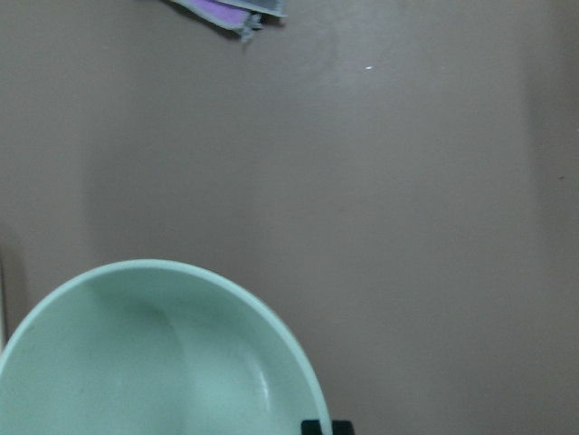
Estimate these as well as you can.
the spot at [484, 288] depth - 345 mm
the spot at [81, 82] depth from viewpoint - 362 mm
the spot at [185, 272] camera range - 198 mm
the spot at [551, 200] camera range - 346 mm
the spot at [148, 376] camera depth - 206 mm
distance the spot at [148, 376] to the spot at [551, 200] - 332 mm
